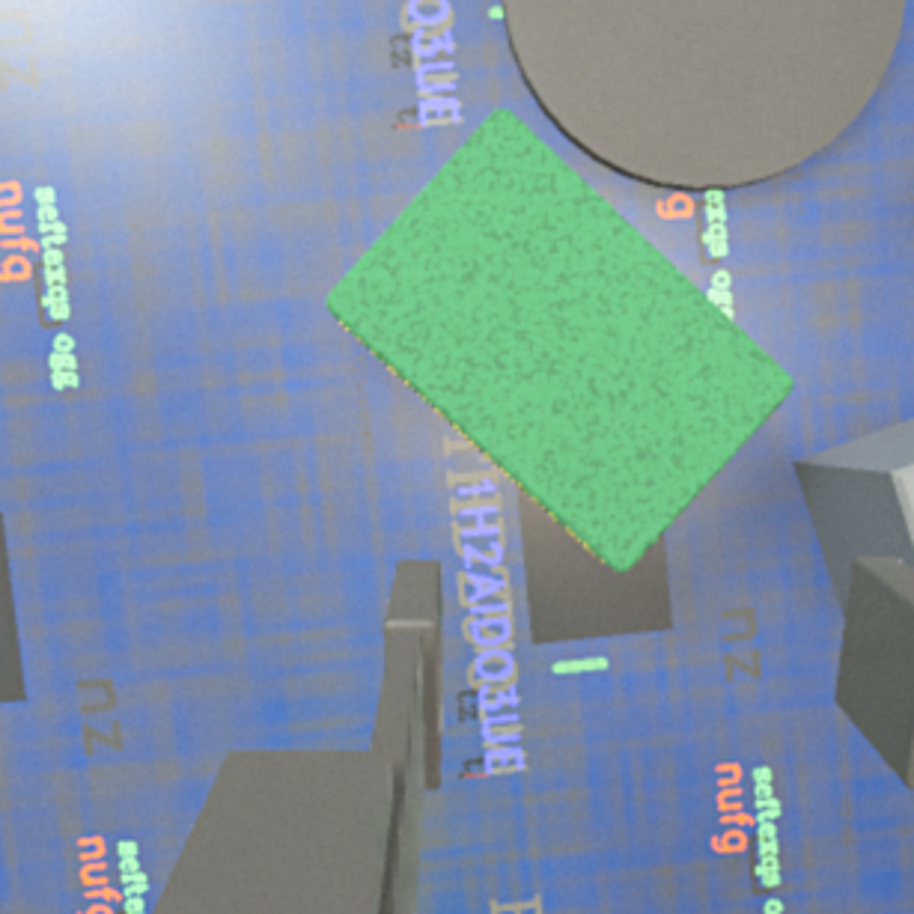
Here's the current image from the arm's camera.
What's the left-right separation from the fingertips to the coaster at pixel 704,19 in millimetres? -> 32 mm right
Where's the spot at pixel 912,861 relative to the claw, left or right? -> right
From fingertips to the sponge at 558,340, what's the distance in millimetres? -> 69 mm
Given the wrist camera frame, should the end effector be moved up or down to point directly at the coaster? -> up
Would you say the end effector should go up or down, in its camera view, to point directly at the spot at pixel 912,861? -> down
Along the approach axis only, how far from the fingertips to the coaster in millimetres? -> 100 mm
